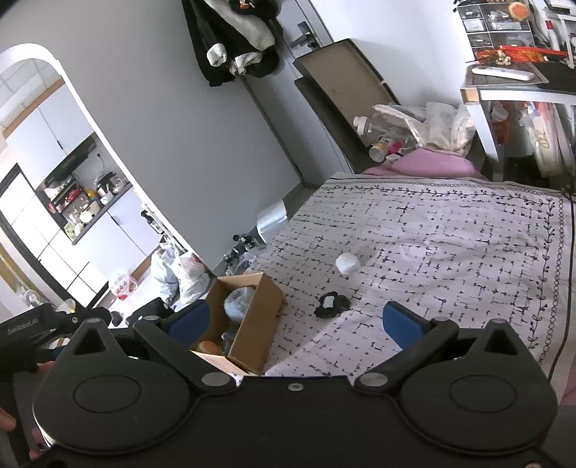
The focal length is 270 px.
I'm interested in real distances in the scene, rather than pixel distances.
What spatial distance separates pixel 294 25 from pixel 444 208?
43.54 inches

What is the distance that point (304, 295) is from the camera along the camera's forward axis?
574mm

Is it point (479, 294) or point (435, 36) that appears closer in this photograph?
point (479, 294)

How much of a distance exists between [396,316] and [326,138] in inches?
59.61

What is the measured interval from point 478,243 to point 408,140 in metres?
0.491

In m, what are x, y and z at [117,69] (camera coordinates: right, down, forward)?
(-0.973, -0.920, 1.010)

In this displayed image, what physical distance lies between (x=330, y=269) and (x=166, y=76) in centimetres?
141.6

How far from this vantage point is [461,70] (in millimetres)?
691

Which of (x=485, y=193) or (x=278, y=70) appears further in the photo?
(x=278, y=70)

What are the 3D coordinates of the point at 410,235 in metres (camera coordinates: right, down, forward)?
(0.243, -0.005, 0.536)

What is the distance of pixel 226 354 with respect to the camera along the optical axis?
1.550ft

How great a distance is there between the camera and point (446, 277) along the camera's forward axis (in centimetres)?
40.8

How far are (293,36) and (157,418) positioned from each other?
4.708 ft

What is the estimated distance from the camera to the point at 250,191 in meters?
1.724

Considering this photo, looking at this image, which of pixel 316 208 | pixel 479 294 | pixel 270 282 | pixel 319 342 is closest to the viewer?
pixel 479 294

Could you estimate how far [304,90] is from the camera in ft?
2.684

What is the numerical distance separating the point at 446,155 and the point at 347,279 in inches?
17.79

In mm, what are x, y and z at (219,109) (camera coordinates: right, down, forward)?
(-463, -782, 1469)

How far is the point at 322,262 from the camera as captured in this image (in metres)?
0.620

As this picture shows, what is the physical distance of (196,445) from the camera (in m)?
0.036

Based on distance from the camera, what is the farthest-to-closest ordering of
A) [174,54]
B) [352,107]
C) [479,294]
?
1. [174,54]
2. [352,107]
3. [479,294]

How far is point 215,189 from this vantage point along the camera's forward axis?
5.144 feet

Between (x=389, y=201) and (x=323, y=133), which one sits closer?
(x=389, y=201)
